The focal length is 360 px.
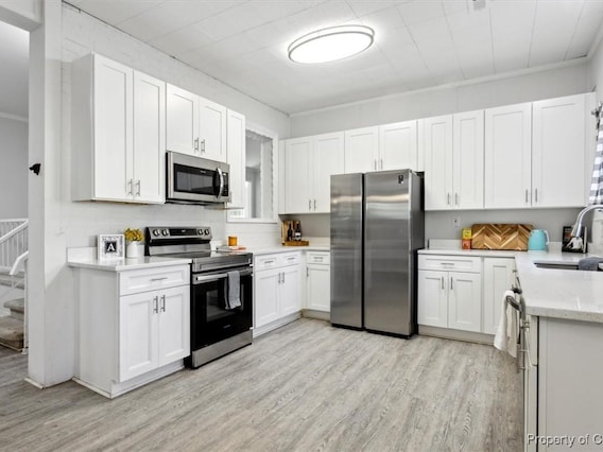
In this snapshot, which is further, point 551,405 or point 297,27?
point 297,27

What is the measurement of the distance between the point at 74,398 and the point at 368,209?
307 centimetres

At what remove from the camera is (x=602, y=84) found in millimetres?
3121

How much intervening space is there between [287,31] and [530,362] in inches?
118

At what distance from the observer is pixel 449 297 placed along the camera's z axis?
3.67m

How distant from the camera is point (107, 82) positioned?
2.65 meters

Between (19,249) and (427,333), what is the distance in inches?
215

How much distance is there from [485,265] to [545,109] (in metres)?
1.65

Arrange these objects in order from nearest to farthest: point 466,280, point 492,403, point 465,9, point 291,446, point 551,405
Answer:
point 551,405
point 291,446
point 492,403
point 465,9
point 466,280

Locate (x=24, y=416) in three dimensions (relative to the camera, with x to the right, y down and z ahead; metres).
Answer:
(-1.71, 1.18, 2.19)

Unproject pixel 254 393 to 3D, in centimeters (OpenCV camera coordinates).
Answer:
(-33, 118, 250)

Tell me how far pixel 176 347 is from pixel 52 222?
4.30ft

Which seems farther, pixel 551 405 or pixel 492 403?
pixel 492 403

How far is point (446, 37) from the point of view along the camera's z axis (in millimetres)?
3201

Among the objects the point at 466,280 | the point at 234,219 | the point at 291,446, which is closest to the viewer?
the point at 291,446

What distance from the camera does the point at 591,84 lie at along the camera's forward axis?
3.50 metres

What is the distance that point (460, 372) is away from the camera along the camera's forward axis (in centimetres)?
283

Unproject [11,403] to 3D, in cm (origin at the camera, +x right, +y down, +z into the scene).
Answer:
(-192, 117, 235)

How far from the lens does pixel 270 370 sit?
290 cm

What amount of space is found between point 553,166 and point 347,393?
9.66ft

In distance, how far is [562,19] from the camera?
291 centimetres

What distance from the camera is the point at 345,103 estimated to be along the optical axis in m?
4.93
